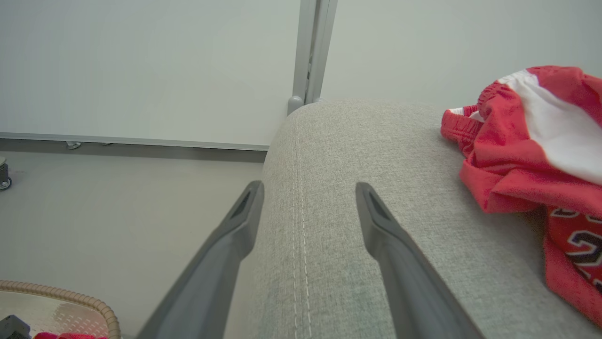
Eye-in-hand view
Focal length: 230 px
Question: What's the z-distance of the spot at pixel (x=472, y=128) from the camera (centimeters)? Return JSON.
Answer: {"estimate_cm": 19.4}

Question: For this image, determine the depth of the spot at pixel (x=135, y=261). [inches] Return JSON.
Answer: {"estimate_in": 18.0}

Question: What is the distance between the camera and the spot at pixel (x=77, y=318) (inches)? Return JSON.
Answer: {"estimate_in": 11.2}

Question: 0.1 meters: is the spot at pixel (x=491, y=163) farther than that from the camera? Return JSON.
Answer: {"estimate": true}

